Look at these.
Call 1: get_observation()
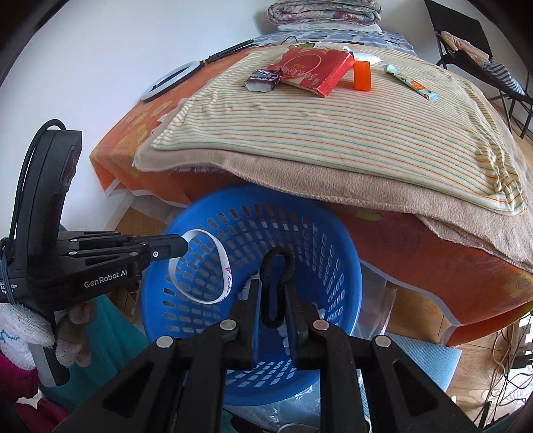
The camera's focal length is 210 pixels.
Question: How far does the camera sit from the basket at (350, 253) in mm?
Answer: approximately 175 mm

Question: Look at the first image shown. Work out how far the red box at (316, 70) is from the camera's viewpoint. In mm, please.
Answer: approximately 194 mm

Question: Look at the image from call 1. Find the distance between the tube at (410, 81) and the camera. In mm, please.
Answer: approximately 193 mm

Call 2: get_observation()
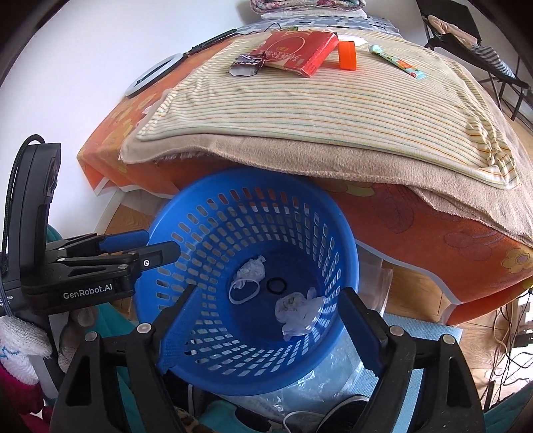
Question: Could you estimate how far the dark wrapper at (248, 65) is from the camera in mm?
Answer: approximately 224 mm

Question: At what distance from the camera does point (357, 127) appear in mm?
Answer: approximately 149 mm

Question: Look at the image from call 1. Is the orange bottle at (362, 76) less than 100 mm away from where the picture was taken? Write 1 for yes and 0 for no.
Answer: 0

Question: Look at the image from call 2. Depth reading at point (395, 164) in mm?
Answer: approximately 128 mm

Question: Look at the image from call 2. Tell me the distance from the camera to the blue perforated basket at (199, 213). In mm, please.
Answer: approximately 275 mm

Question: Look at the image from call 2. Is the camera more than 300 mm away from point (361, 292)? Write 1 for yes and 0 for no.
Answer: 1

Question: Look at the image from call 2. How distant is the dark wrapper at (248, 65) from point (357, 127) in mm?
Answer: approximately 198 mm

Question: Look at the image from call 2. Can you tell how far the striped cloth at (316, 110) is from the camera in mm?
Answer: approximately 167 mm

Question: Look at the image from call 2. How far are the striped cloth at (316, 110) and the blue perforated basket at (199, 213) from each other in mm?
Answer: approximately 200 mm

